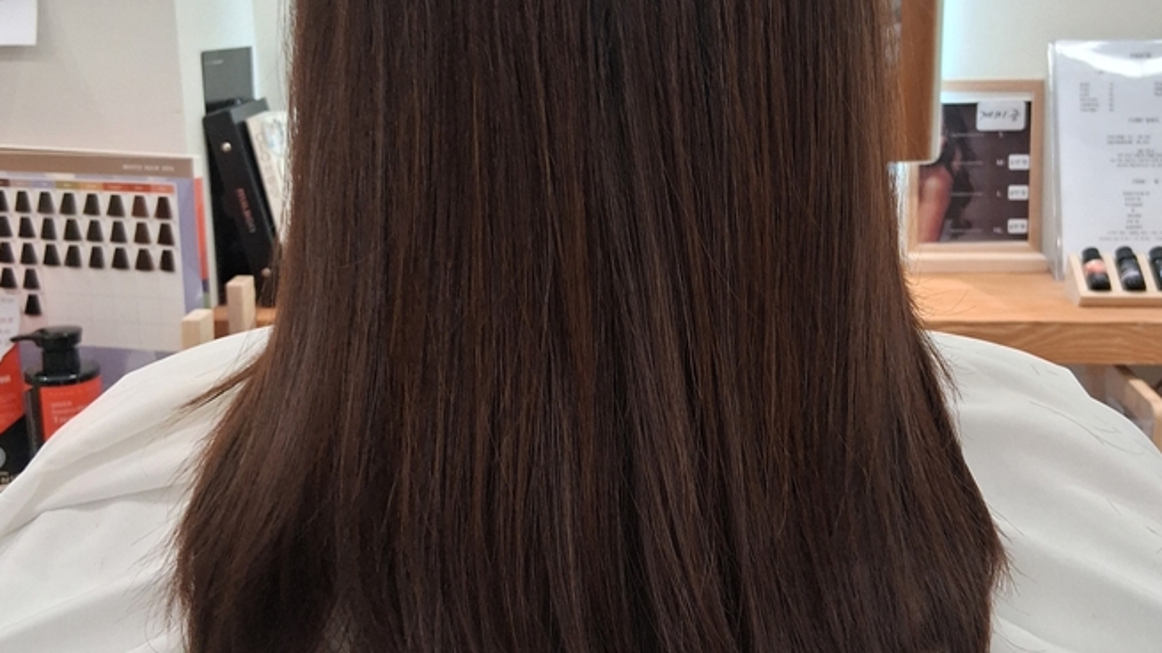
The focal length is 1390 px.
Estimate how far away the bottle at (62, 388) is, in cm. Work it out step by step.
Edges: (20, 335), (39, 448)
Physical span ≈ 11.6 cm
Span in pixels = √((39 - 20)² + (448 - 335)²) = 115 px
Depth = focal length · physical span / span in pixels = 1390 · 11.6 / 115 = 140.2 cm
